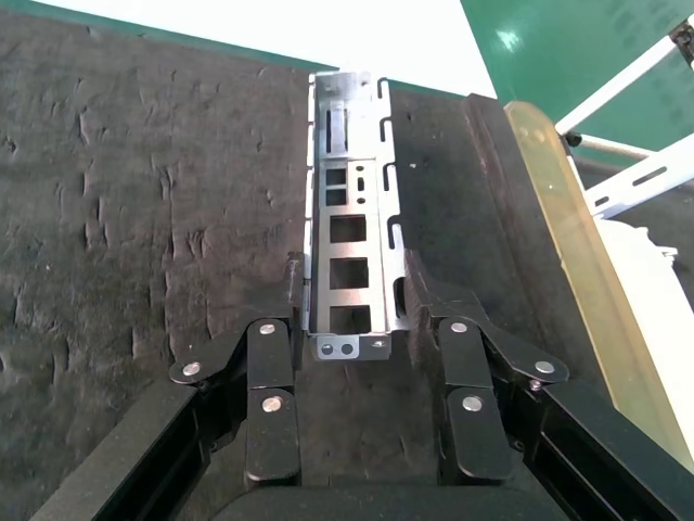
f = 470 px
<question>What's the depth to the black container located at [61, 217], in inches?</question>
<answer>The black container located at [61, 217] sits about 6.1 in away.</answer>
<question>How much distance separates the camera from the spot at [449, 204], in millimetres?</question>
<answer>Close to 247 mm.</answer>
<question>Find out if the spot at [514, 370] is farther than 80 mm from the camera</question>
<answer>yep</answer>
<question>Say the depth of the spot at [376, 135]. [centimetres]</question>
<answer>20.5 cm, roughly.</answer>
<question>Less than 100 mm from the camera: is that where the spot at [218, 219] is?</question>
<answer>nope</answer>
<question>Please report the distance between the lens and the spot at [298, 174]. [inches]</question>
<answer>Somewhere near 8.3 in.</answer>
